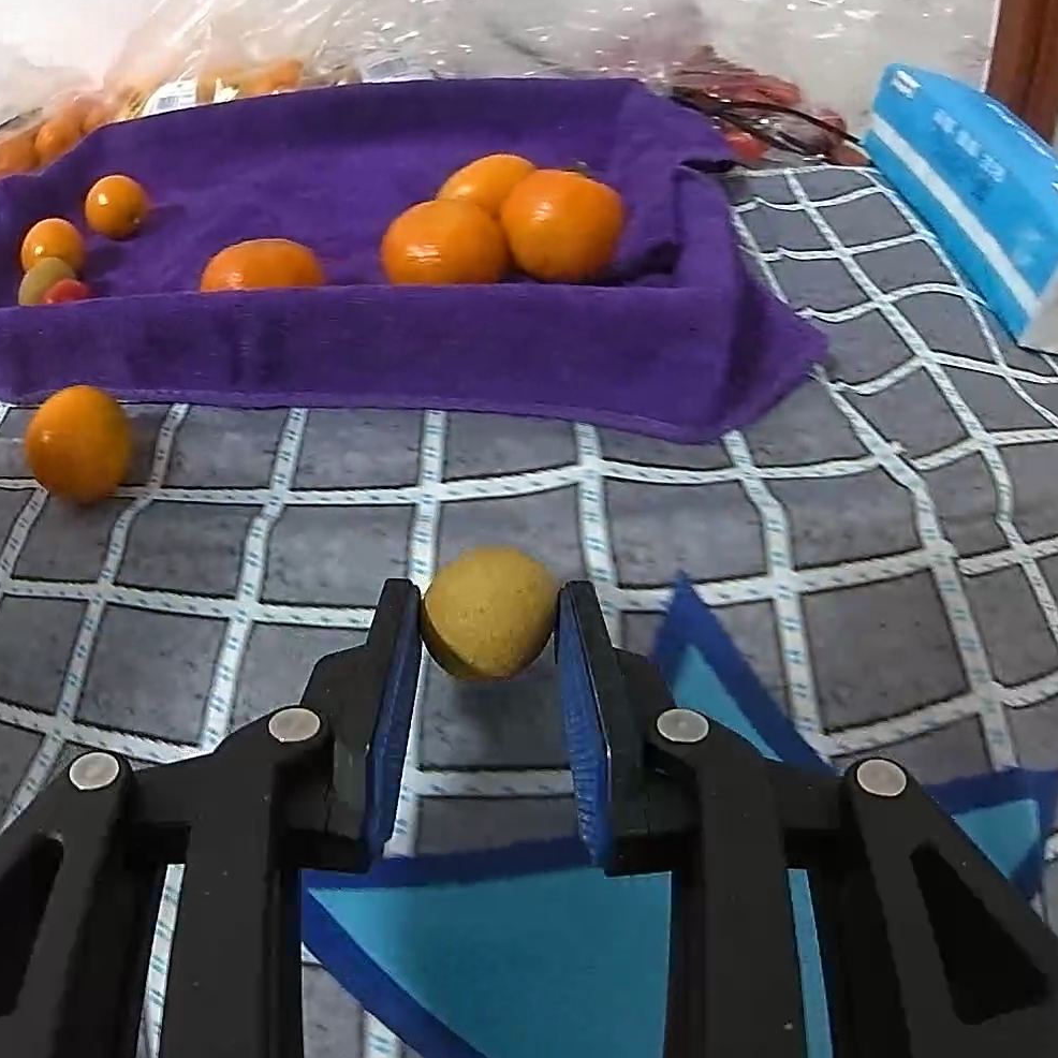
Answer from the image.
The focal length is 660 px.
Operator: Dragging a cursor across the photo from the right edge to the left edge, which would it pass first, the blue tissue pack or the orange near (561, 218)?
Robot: the blue tissue pack
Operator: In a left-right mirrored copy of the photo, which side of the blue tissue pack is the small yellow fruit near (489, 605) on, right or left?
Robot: right
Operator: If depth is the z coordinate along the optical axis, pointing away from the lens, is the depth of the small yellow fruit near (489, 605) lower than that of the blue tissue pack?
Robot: yes
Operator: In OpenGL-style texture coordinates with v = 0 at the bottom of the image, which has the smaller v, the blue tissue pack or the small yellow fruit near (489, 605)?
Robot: the small yellow fruit
